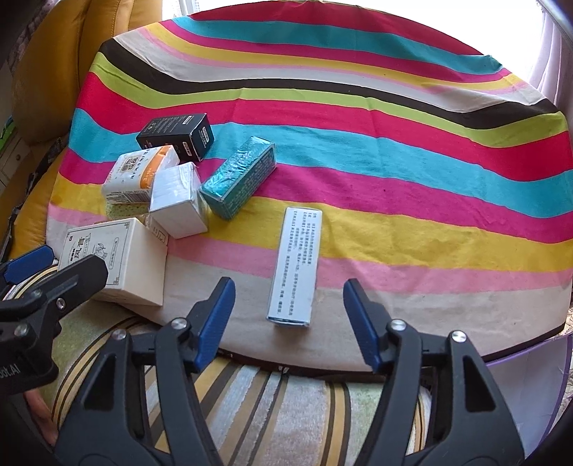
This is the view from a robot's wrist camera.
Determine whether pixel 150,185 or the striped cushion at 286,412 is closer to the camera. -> striped cushion at 286,412
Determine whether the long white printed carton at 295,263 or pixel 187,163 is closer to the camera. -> long white printed carton at 295,263
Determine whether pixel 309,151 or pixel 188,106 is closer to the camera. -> pixel 309,151
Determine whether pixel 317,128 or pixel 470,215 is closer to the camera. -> pixel 470,215
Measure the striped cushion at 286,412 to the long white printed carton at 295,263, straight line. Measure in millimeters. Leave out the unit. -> 92
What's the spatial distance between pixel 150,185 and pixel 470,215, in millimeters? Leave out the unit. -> 300
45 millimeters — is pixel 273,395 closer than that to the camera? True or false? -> False
